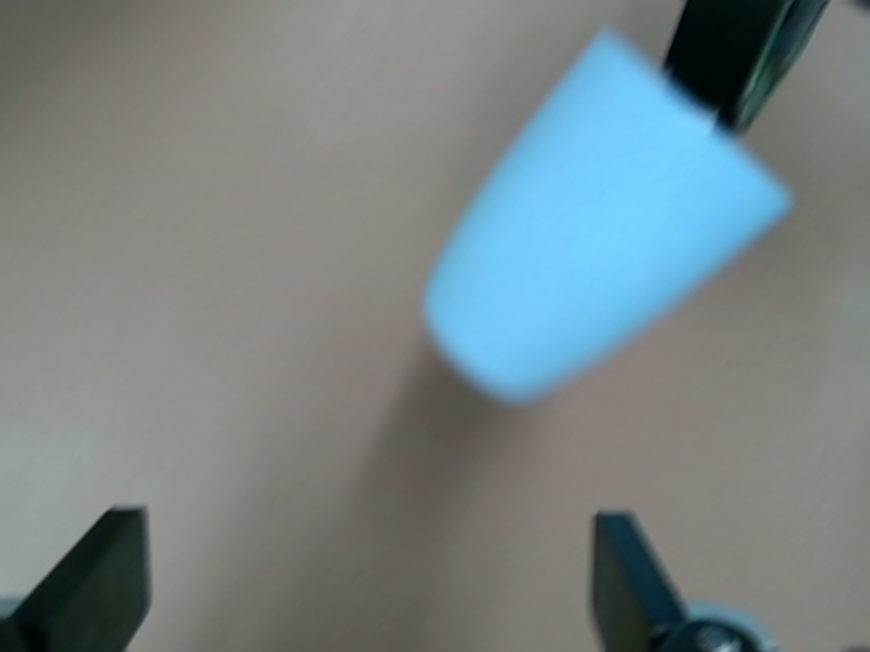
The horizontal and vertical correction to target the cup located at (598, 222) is 7 centimeters to the right and 6 centimeters up.
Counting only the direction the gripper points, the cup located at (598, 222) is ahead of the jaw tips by 11 centimeters.
